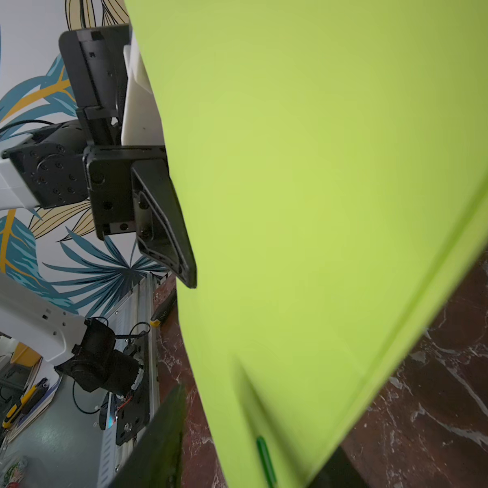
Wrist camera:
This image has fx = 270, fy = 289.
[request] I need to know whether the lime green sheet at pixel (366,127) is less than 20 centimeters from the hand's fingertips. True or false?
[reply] true
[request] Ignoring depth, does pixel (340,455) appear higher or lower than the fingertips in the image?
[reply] lower
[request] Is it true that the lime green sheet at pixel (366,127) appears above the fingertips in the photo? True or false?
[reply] true
